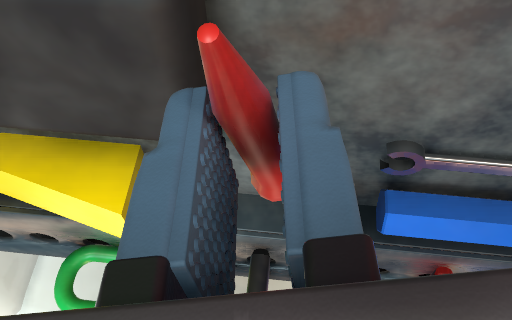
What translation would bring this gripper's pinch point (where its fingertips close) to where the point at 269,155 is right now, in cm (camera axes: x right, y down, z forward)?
(0.4, 0.6, 0.0)

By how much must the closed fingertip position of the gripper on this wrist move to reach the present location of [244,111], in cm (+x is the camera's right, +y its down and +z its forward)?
(-0.2, -0.4, -2.8)

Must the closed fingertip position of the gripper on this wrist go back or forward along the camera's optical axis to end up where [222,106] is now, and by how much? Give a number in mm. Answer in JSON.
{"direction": "back", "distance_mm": 30}

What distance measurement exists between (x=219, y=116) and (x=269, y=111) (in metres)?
0.012

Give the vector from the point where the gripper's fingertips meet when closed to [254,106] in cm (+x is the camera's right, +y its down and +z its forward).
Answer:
(0.0, -0.5, -2.7)

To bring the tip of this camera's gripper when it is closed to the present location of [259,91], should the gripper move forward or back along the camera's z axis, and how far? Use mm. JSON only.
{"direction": "back", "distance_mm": 28}

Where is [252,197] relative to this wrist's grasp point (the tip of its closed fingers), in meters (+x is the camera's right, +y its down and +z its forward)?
(-0.002, 0.032, 0.188)

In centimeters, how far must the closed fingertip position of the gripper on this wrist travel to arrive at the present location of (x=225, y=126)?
2.2

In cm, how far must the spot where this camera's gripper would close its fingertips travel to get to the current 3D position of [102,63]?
6.5

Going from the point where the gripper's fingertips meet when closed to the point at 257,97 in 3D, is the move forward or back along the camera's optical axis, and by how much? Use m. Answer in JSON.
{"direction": "back", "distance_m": 0.028}

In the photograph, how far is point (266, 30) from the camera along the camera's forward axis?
0.637 feet

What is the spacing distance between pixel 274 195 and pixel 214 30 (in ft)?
0.307

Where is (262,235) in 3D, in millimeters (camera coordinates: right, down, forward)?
(4, 48, 305)

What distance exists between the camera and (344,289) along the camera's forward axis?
6.6 cm

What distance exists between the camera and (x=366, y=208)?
1.033 ft

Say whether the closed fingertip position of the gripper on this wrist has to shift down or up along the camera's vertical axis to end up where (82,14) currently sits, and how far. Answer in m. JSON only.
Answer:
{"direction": "up", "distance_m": 0.037}

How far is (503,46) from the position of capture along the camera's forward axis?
18.8 centimetres

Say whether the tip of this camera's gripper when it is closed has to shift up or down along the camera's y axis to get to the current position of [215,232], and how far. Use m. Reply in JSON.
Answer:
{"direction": "down", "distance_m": 0.023}

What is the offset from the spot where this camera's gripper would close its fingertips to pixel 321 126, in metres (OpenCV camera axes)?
(0.014, 0.000, -0.031)
